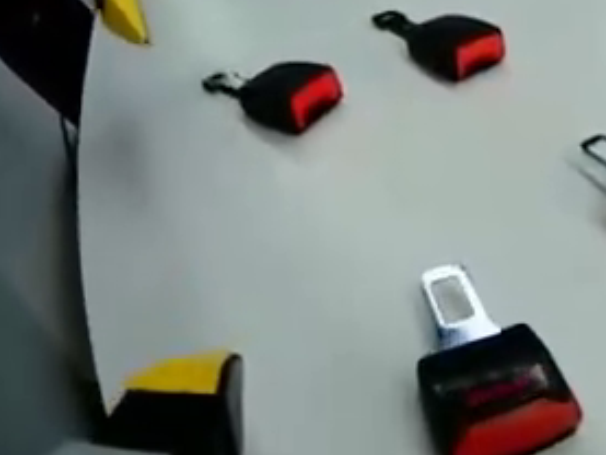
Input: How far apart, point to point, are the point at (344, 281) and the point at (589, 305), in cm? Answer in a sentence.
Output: The 3D distance between the point at (344, 281) and the point at (589, 305) comes to 11 cm.
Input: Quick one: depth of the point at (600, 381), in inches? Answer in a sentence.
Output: The point at (600, 381) appears at a camera distance of 6 in.
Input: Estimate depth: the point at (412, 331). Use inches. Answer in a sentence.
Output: Relative to the camera, the point at (412, 331) sits at a depth of 8 in.
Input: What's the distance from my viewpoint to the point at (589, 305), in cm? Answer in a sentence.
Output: Relative to the camera, the point at (589, 305) sits at a depth of 17 cm.
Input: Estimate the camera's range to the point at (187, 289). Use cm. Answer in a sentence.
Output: In camera coordinates, the point at (187, 289) has a depth of 25 cm.
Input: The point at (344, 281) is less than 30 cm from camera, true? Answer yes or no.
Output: Yes.
